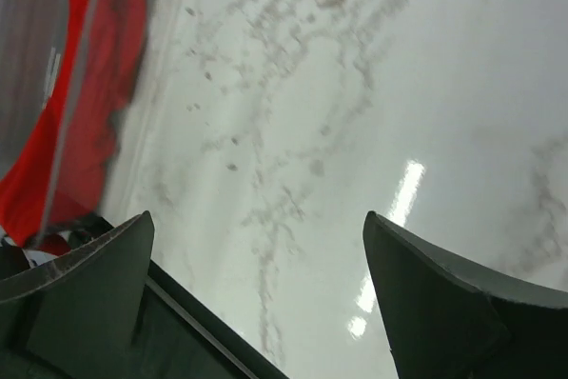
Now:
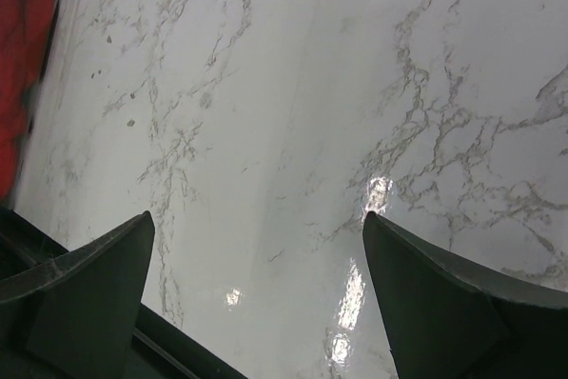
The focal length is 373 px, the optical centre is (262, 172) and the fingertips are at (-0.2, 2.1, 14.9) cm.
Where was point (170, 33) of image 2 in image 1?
[279, 88]
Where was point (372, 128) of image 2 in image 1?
[498, 242]
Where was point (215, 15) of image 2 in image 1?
[331, 84]
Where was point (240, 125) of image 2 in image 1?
[353, 201]
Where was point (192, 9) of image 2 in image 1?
[305, 69]
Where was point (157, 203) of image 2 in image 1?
[260, 251]
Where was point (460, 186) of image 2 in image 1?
out of view
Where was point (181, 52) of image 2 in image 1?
[290, 111]
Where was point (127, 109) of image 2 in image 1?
[227, 153]
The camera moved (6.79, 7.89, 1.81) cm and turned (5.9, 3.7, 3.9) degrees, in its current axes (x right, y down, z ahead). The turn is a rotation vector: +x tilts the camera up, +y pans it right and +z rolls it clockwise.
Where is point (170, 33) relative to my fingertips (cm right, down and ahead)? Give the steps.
Match in image 1: (279, 88)
Lens distortion: small
With the camera's turn undone = (279, 88) rotated by (-5.9, -3.7, -3.9) degrees = (250, 127)
Parallax in y = 127 - 33 = 94 px
Pixels from centre = 127 - 172 = -45 px
Depth = (focal length * move down - pixels from centre * move ahead) / parallax = (373 * 7.89 - (-45) * 1.81) / 94 = (2942.97 - (-81.45)) / 94 = 3024.42 / 94 = 32.2 cm
Right of the camera = (x - centre x) * depth / focal length = (170 - 262) * 32.2 / 373 = -7.9 cm
Down from the camera = (y - centre y) * depth / focal length = (33 - 172) * 32.2 / 373 = -12.0 cm
From the fingertips = (right, down, depth) - fingertips = (-7.9, -12.0, 32.2) - (-0.2, 2.1, 14.9) = (-7.7, -14.1, 17.3) cm
Between the fingers? no
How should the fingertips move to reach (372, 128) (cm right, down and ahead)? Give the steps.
Match in image 1: (498, 242)
Lens distortion: small
With the camera's turn undone = (498, 242) rotated by (-5.9, -3.7, -3.9) degrees = (476, 264)
Parallax in y = 264 - 128 = 136 px
Pixels from centre = 264 - 172 = 92 px
Depth = (focal length * move down - pixels from centre * move ahead) / parallax = (373 * 7.89 - 92 * 1.81) / 136 = (2942.97 - 166.52) / 136 = 2776.45 / 136 = 20.4 cm
Right of the camera = (x - centre x) * depth / focal length = (372 - 262) * 20.4 / 373 = 6.0 cm
Down from the camera = (y - centre y) * depth / focal length = (128 - 172) * 20.4 / 373 = -2.4 cm
From the fingertips = (right, down, depth) - fingertips = (6.0, -2.4, 20.4) - (-0.2, 2.1, 14.9) = (6.2, -4.5, 5.5) cm
Between the fingers? no
